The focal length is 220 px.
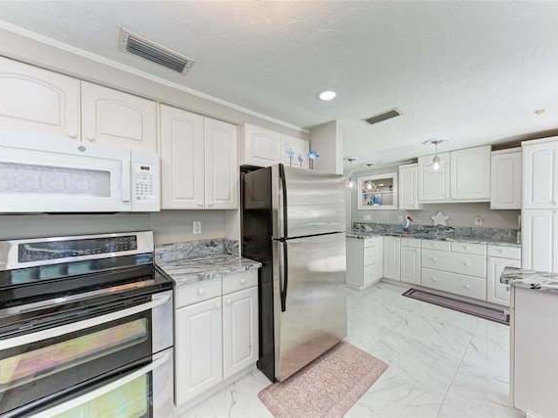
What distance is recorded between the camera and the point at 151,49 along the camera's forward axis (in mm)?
1355

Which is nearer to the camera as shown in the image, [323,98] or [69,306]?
[69,306]

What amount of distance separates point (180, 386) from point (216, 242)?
1.15m

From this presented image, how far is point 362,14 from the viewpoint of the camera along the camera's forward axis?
1.06 metres

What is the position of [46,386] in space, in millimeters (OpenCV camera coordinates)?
(-1084, 833, 1086)

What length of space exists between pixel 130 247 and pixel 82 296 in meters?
0.53

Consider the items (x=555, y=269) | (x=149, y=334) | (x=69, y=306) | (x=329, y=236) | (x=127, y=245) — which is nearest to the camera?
(x=69, y=306)

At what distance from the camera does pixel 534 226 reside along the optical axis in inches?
101

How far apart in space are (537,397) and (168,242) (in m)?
2.81

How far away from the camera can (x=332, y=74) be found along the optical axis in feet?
5.09

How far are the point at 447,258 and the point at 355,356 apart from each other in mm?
2326

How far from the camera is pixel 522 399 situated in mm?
1327

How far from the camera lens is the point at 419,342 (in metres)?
2.21

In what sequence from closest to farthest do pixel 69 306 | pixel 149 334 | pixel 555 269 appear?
pixel 69 306
pixel 149 334
pixel 555 269

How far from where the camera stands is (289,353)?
1762mm

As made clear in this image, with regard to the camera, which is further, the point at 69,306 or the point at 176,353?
the point at 176,353

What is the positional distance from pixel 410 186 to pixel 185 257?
387 cm

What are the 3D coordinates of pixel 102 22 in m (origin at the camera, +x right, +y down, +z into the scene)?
(-0.90, -0.96, 1.17)

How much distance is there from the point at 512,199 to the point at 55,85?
4.79 meters

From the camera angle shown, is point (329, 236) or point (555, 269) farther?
point (555, 269)

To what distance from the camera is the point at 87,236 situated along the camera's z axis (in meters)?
1.58

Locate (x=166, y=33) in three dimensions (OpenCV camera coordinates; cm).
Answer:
(-61, -95, 123)

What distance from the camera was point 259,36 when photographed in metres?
1.23
